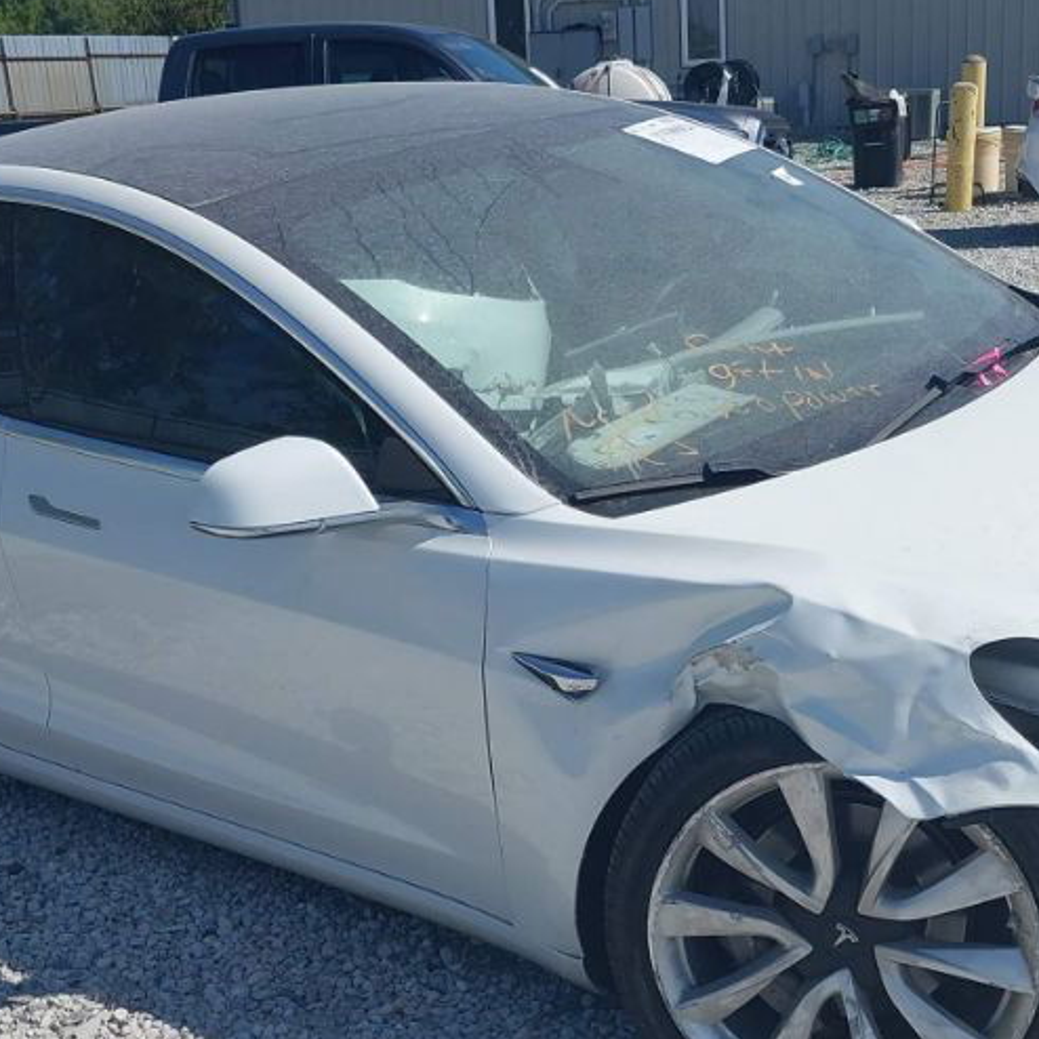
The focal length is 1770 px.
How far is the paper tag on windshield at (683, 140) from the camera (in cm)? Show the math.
Opposite edges: (625, 127), (757, 147)
Real size ≈ 31.5 cm
Size in the image = √((757 - 625)² + (147 - 127)²) = 134 px
Depth = focal length · real size / size in the image = 1770 · 31.5 / 134 = 416.1 cm
